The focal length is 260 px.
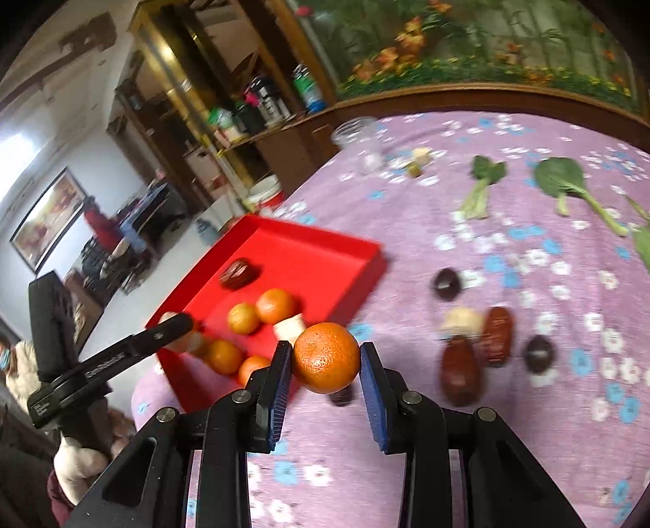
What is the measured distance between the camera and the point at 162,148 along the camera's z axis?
9.096ft

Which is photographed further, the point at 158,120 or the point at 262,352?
the point at 158,120

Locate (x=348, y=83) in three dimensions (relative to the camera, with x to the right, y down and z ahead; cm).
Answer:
(13.6, -103.1, 117.4)

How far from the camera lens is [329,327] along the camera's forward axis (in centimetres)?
11.7

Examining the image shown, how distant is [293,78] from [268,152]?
1.787ft

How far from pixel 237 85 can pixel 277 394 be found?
2.366m

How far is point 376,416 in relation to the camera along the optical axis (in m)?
0.075

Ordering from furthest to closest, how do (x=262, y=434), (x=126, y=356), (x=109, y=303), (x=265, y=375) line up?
(x=109, y=303) → (x=126, y=356) → (x=265, y=375) → (x=262, y=434)

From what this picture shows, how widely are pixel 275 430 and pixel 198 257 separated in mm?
2617

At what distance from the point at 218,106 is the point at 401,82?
1463mm

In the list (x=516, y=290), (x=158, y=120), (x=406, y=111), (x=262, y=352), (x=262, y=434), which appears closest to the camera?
(x=262, y=434)

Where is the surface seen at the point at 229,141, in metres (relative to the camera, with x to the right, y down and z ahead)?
(-0.749, -0.982, 1.750)

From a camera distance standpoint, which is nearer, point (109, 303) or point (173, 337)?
point (173, 337)

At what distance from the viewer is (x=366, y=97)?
1129mm

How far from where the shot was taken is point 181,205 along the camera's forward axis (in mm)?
3446

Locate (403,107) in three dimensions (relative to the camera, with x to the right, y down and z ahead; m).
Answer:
(0.396, -0.802, 1.070)

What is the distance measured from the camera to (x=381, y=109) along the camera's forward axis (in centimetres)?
114.3

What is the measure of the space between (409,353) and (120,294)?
4249 mm

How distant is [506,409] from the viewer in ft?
0.384

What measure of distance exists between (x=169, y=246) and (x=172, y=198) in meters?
0.793

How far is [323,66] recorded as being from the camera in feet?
3.699

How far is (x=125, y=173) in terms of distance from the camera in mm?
3393

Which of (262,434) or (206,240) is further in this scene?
(206,240)
